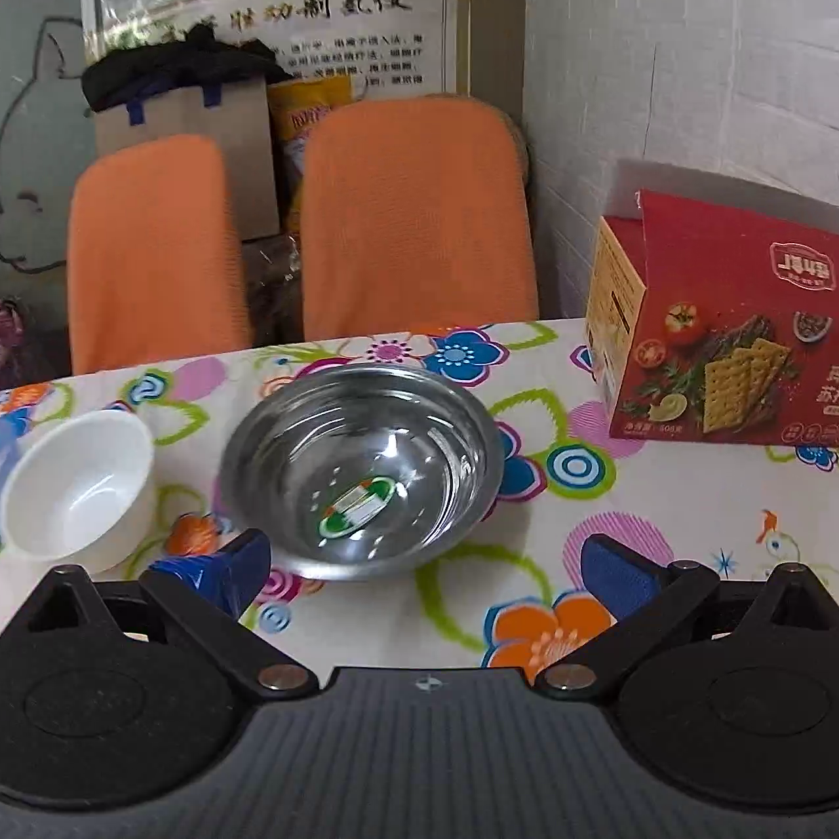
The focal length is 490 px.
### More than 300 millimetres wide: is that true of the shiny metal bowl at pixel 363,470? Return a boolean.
False

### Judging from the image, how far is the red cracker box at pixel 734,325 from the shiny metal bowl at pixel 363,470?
~231 millimetres.

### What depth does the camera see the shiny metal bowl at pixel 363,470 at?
~273 millimetres.

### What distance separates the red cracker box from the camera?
~241 millimetres.

